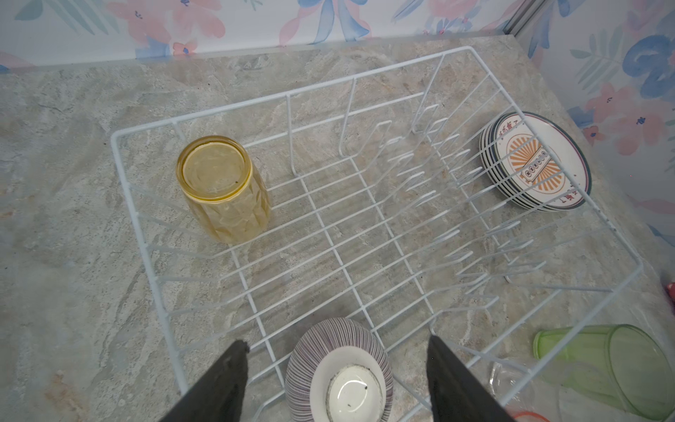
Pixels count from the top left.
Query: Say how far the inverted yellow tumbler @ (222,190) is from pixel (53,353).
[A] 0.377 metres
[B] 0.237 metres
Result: B
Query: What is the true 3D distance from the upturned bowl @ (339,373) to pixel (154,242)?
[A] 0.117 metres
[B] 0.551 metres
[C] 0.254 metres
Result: C
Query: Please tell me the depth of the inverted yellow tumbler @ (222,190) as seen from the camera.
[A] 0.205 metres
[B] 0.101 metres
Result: A
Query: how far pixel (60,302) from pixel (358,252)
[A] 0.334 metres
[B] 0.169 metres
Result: A
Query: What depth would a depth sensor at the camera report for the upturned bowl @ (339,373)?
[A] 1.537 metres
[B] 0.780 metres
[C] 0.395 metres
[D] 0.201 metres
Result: D
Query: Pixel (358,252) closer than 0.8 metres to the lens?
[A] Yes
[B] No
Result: A
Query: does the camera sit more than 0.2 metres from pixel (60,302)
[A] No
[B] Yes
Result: B
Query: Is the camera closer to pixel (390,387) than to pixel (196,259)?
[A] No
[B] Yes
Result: B
